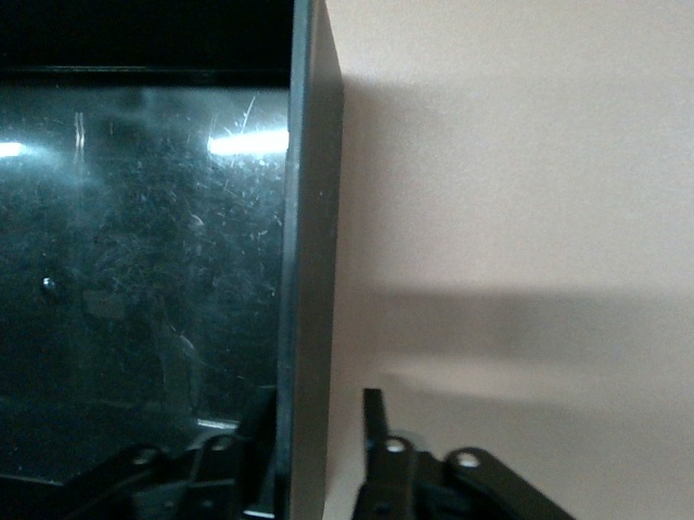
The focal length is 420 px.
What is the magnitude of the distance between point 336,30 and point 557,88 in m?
0.102

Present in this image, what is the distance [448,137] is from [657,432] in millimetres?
161

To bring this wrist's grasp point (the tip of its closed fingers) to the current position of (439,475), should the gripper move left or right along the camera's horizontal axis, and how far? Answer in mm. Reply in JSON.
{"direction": "right", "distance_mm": 35}

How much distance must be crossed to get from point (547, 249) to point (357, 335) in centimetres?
9.4

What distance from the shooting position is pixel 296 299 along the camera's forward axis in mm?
100

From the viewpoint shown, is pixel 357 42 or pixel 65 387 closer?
pixel 357 42

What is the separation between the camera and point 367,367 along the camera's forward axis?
0.200 m

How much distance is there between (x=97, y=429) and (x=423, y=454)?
0.614ft

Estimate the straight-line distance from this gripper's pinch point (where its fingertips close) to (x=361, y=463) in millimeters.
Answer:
58

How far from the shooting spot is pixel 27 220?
21.9cm

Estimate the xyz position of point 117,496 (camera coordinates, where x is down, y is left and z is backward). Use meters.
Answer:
(0.055, 0.054, -0.097)

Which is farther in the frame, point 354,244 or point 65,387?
point 65,387

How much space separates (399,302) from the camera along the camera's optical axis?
0.196m

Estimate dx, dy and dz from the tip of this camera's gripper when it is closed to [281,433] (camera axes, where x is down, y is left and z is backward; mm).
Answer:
(-17, 6, 61)

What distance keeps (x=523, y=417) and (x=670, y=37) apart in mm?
174

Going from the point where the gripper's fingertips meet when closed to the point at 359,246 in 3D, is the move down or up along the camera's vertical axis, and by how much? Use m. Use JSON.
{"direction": "up", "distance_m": 0.067}

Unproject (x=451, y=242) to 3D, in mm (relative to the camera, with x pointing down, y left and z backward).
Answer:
(-9, -46, -191)

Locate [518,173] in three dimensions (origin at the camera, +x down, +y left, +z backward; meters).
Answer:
(-0.039, -0.075, -0.185)

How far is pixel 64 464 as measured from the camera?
22.4cm

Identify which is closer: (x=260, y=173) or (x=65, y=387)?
(x=260, y=173)

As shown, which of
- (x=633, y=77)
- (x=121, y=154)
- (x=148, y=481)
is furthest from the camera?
(x=121, y=154)

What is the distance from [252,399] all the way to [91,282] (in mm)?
103

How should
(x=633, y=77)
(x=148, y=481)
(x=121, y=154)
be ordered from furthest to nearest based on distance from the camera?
(x=121, y=154) > (x=633, y=77) > (x=148, y=481)

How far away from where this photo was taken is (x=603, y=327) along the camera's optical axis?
18.4 centimetres

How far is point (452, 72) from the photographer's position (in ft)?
0.611

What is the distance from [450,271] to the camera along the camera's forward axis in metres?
0.192

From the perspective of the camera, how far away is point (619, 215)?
180mm
